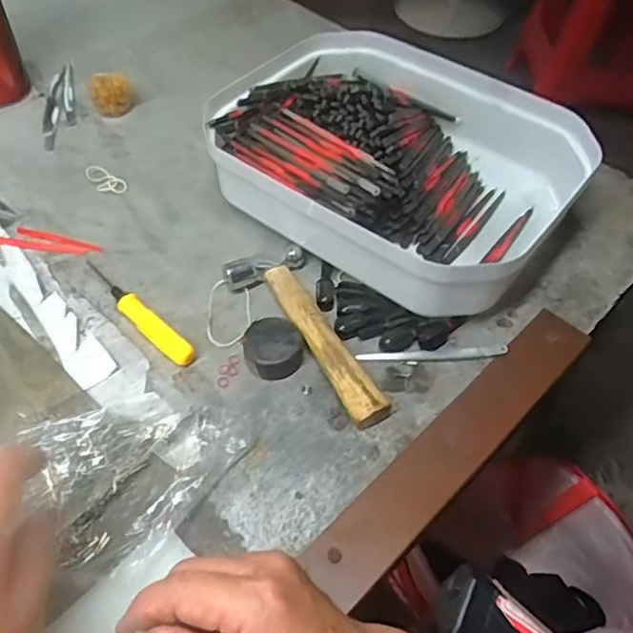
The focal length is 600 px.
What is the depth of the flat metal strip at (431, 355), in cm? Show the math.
Edge pixels: (357, 360), (507, 352)
Physical size across the line of sight ~ 10.3 cm
Size in the image = sqrt((507 - 357)**2 + (360 - 352)**2) = 150 px
Distance from the camera = focal length * physical size / size in the image = 600 * 10.3 / 150 = 41.2 cm
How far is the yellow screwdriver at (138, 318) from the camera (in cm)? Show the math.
Edge pixels: (88, 263), (195, 357)
Physical size across the line of sight ~ 10.0 cm
Size in the image = sqrt((195 - 88)**2 + (357 - 263)**2) = 142 px
Distance from the camera = focal length * physical size / size in the image = 600 * 10.0 / 142 = 42.3 cm
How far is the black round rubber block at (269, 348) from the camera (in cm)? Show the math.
Edge pixels: (272, 316), (272, 381)
Physical size across the line of sight ~ 4.3 cm
Size in the image = 381 - 316 = 65 px
Distance from the camera = focal length * physical size / size in the image = 600 * 4.3 / 65 = 39.7 cm
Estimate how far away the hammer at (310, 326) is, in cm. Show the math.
Edge pixels: (258, 256), (357, 426)
Physical size across the line of sight ~ 13.4 cm
Size in the image = sqrt((357 - 258)**2 + (426 - 256)**2) = 197 px
Distance from the camera = focal length * physical size / size in the image = 600 * 13.4 / 197 = 40.8 cm
